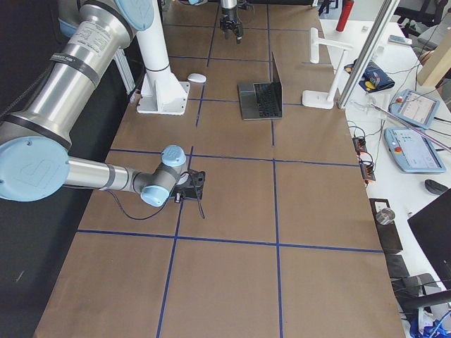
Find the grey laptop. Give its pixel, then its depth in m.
(258, 101), 1.466 m
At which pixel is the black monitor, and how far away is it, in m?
(430, 227), 0.912 m
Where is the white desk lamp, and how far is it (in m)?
(317, 99), 1.449 m
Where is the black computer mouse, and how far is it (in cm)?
(431, 186), 124.9 cm
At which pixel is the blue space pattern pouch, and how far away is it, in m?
(373, 77), 1.725 m
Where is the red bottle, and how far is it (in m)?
(346, 10), 2.011 m
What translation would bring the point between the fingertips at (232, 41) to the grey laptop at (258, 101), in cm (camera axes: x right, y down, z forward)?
15.0, 29.1, 9.7
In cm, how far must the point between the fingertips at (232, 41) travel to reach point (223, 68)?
29.4
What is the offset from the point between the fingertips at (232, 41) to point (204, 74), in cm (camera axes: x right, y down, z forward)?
-16.6, 10.1, 22.1
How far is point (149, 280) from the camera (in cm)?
93.3
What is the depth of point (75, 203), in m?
1.18
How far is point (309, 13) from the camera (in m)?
2.08
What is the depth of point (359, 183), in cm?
116.7
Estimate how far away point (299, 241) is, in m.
1.01
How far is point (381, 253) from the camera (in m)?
0.98
